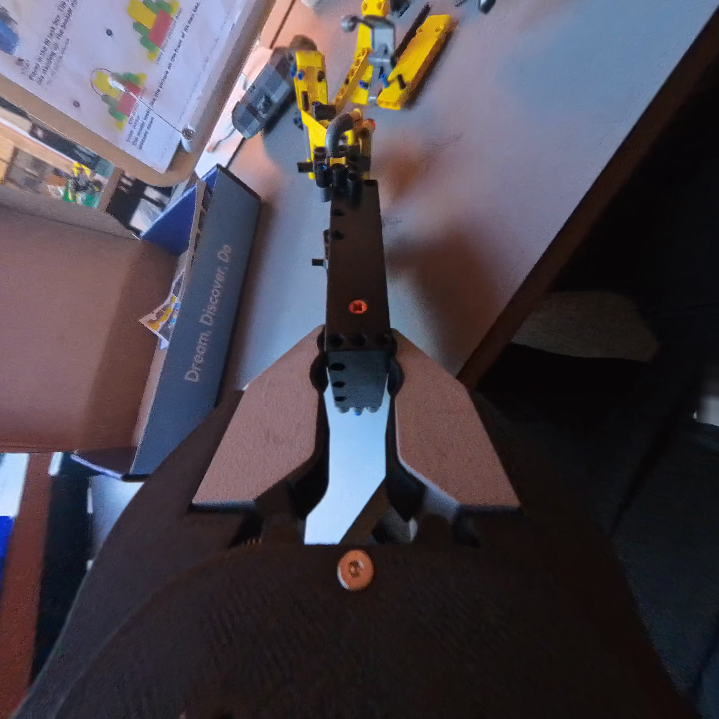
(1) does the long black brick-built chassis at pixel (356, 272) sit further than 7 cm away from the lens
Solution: Yes.
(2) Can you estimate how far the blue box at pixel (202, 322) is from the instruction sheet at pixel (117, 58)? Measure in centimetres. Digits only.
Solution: 34
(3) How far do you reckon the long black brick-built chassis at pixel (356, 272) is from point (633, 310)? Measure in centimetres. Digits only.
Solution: 35
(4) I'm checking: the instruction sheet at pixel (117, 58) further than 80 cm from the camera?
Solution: No.
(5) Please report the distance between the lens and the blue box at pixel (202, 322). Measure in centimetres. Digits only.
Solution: 29
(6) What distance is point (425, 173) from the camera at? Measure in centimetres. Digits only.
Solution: 21
